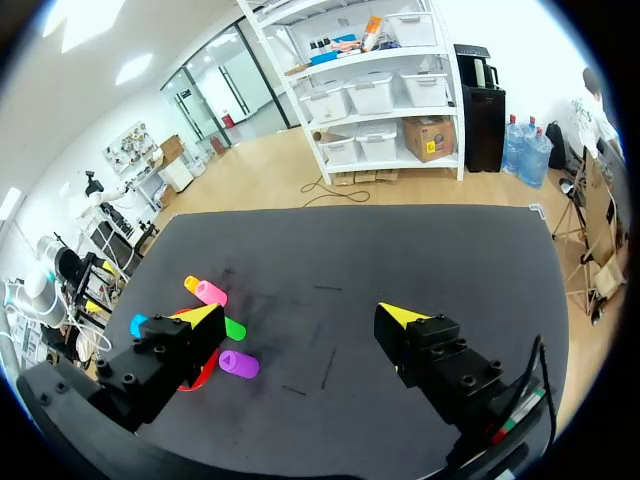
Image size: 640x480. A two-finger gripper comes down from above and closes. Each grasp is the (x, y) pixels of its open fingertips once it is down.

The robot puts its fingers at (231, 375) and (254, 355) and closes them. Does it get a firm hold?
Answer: Yes

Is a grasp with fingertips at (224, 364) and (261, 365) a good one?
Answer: Yes

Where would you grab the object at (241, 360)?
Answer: [[237, 382], [246, 347]]

